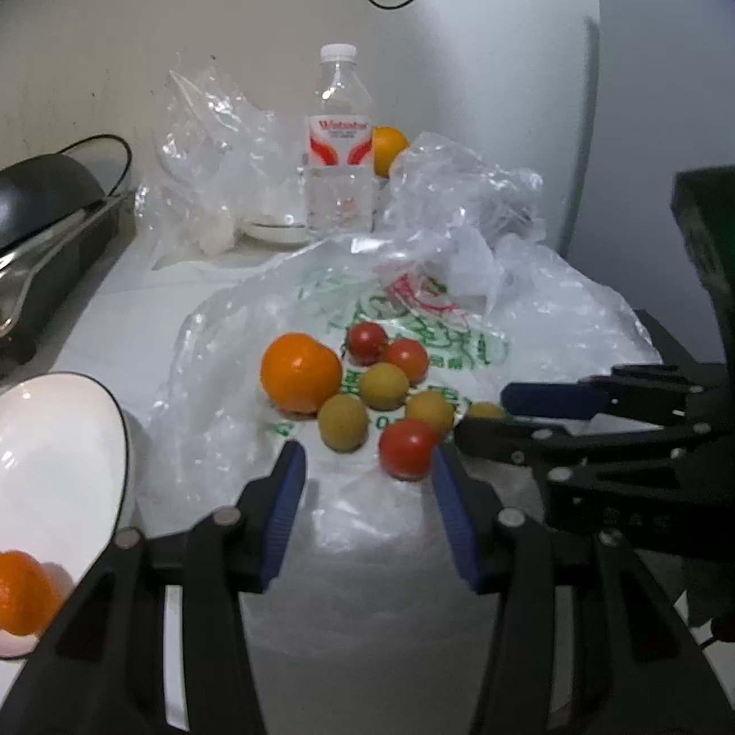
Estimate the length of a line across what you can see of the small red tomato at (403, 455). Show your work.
Actual size ~ 2.8 cm
Endpoints: (397, 478), (414, 419)
Size in the image = sqrt((414 - 397)**2 + (478 - 419)**2) = 61 px
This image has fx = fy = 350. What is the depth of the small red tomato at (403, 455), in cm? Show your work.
Depth = focal length * actual size / size in the image = 350 * 2.8 / 61 = 16.1 cm
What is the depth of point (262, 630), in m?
0.100
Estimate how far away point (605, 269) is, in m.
0.504
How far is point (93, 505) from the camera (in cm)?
12.1
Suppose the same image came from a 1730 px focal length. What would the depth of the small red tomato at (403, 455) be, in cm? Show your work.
Depth = focal length * actual size / size in the image = 1730 * 2.8 / 61 = 79.4 cm
